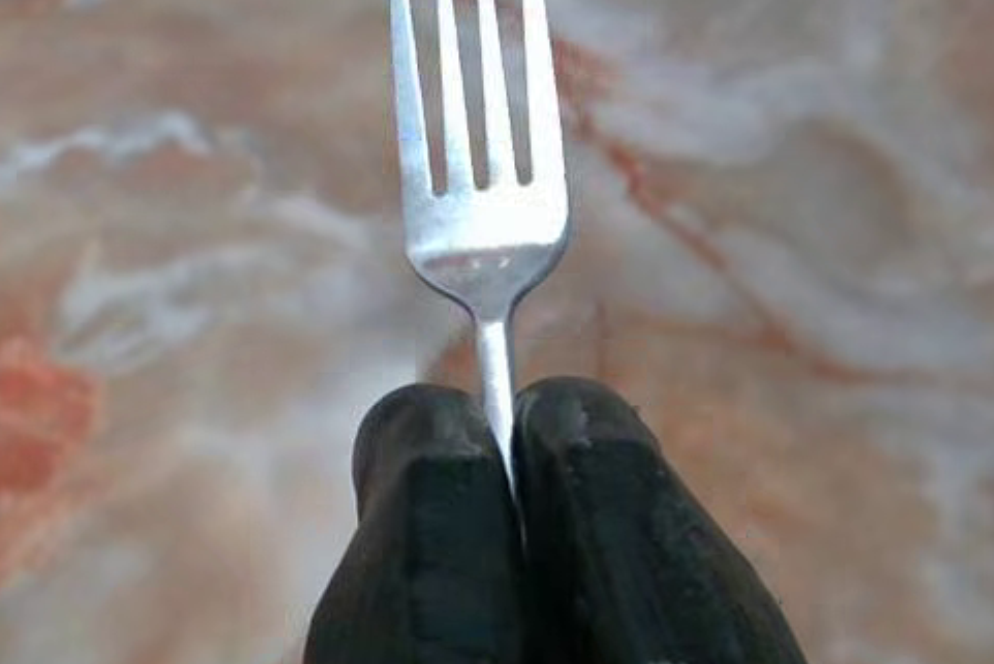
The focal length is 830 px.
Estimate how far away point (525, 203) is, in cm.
11.5
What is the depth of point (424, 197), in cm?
11.9
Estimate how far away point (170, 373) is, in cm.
19.3
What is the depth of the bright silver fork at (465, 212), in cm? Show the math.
True span ≈ 2.3 cm
Edge pixels: (403, 217), (566, 206)
Span in pixels = sqrt((566 - 403)^2 + (217 - 206)^2) = 163 px
Depth = focal length * true span / span in pixels = 830 * 2.3 / 163 = 11.7 cm
